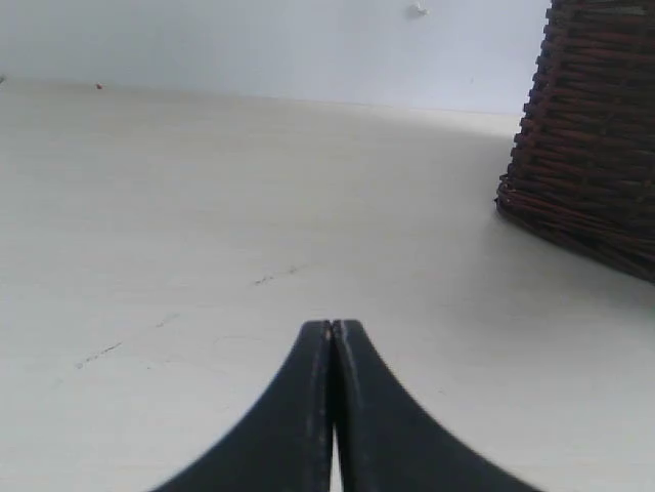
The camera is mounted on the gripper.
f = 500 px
Measured from the camera, the basket at x=595, y=133 is 42.0 centimetres away.
For the fingers to line up with the basket at x=595, y=133, the hand should shift 22.0 centimetres to the right.
